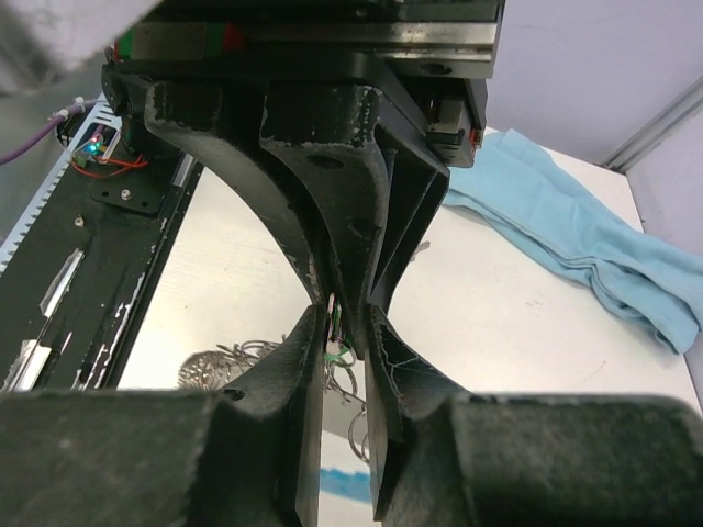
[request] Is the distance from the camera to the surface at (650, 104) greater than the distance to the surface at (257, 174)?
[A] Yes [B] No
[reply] [A] Yes
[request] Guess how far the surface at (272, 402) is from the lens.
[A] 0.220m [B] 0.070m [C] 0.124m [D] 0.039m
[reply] [B] 0.070m
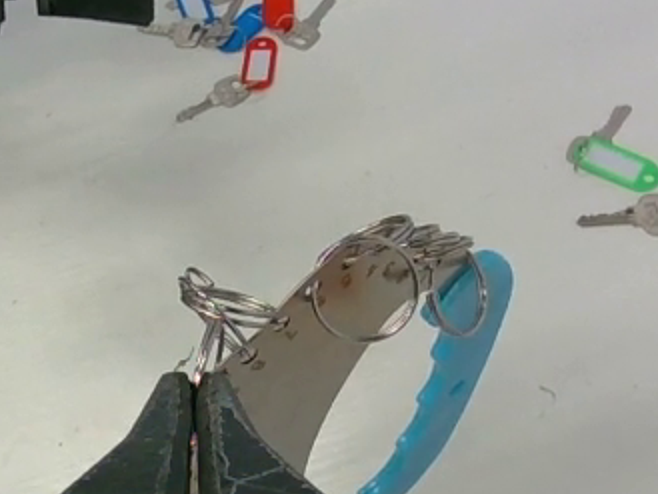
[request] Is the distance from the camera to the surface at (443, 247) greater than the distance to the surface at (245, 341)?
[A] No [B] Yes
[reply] [B] Yes
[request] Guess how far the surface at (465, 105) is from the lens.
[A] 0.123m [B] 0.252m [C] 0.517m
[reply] [C] 0.517m
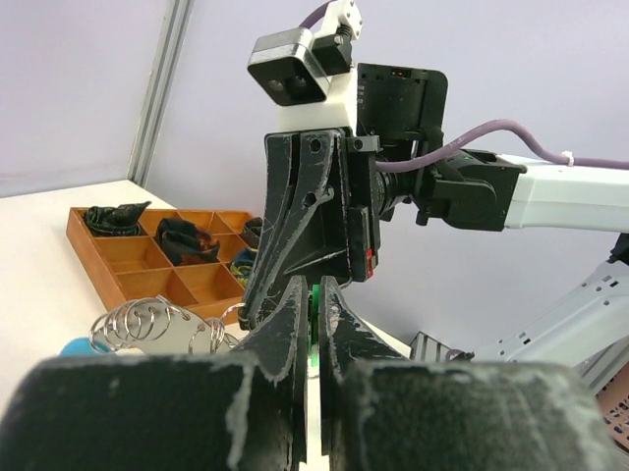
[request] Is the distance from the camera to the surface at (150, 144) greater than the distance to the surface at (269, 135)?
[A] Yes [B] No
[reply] [A] Yes
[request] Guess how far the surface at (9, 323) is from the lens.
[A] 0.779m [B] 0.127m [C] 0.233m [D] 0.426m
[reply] [D] 0.426m
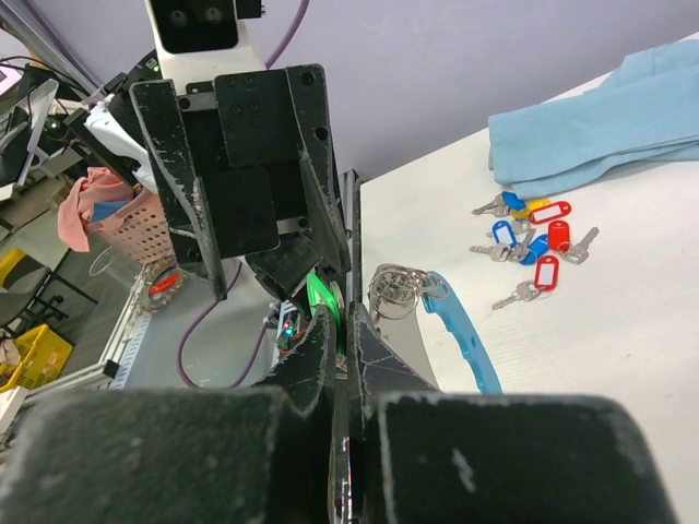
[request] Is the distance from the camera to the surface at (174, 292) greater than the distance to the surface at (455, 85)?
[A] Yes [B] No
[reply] [A] Yes
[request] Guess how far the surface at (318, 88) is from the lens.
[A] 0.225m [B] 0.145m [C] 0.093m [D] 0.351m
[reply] [A] 0.225m
